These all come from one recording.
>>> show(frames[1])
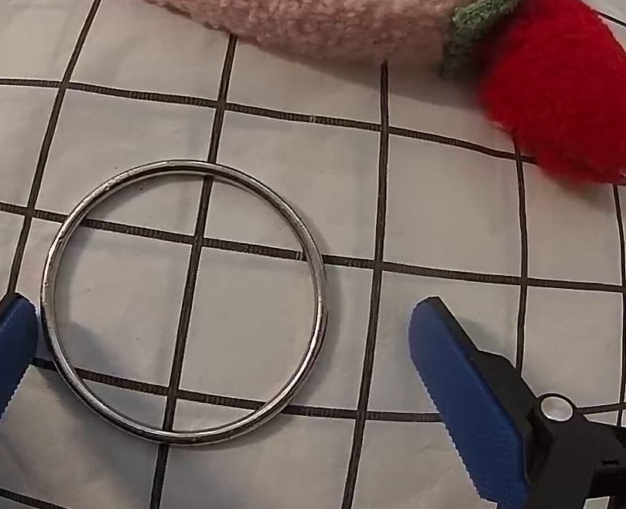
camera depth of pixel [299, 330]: 4.6 in
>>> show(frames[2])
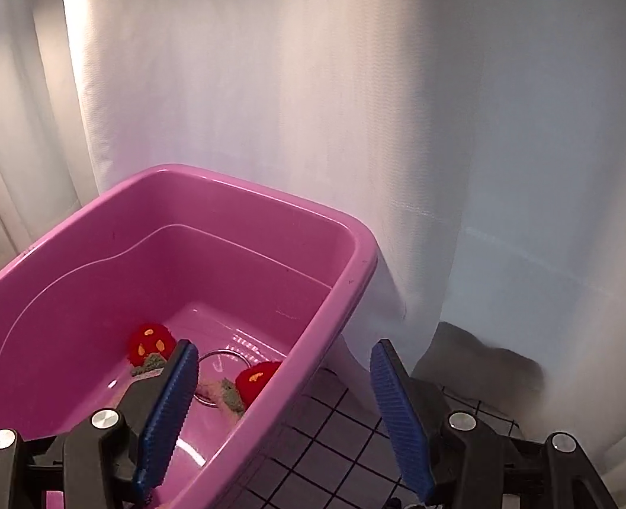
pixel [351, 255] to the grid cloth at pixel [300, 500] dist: 8.8 in
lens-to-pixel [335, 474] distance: 11.5 in
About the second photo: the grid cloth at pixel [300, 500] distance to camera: 10.8 in
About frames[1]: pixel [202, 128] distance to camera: 4.9 in
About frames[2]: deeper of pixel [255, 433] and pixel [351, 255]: Pixel [351, 255]
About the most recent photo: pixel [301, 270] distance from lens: 12.2 in
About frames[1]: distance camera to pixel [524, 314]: 5.1 in
